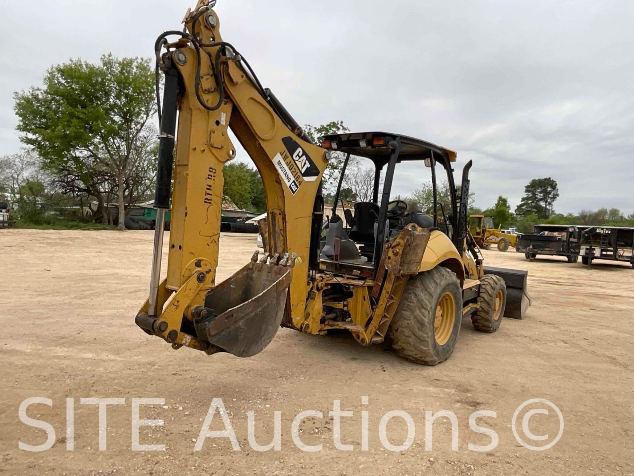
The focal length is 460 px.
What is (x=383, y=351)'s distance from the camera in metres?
5.19

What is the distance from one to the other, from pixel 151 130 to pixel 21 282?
81.3 ft

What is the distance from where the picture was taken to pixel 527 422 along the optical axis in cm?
355

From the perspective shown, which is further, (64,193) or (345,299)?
(64,193)

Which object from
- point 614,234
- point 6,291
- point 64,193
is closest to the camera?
point 6,291

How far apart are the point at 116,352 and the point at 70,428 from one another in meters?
1.71

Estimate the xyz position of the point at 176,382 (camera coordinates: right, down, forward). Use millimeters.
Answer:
(-1224, 1257, 4016)

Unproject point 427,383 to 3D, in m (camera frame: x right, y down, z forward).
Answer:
(1.05, 1.37, 4.30)

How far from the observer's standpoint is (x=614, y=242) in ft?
56.4

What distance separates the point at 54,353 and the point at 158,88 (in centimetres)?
304

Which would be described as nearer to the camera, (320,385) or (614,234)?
(320,385)

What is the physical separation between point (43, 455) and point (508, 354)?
15.5 ft

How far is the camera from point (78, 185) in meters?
32.7

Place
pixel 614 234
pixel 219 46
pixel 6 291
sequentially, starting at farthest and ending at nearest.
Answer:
pixel 614 234 → pixel 6 291 → pixel 219 46

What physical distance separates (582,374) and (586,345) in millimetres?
1385

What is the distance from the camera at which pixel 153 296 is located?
332 cm

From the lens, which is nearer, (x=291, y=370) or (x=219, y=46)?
(x=219, y=46)

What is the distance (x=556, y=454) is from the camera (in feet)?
10.1

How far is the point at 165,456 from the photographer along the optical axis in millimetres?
2848

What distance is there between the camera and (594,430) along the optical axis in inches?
135

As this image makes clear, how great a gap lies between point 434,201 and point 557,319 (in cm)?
374

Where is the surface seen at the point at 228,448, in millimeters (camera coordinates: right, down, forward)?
(-567, 1357, 2973)

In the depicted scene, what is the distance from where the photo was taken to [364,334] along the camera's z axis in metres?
4.50
